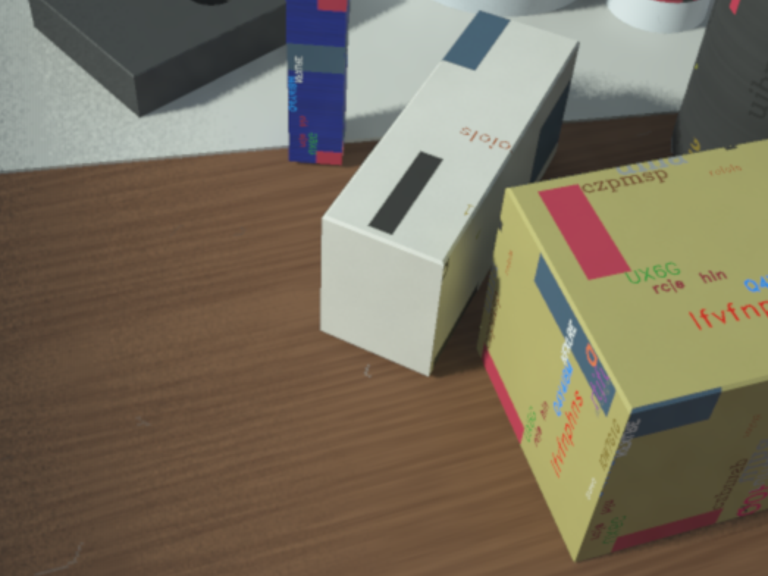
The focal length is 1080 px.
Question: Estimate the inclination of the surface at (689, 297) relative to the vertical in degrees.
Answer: 90

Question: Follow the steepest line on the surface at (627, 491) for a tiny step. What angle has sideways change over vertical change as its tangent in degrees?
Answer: 0

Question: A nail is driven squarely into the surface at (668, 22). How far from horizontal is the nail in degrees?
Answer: 0

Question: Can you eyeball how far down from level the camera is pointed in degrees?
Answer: 49

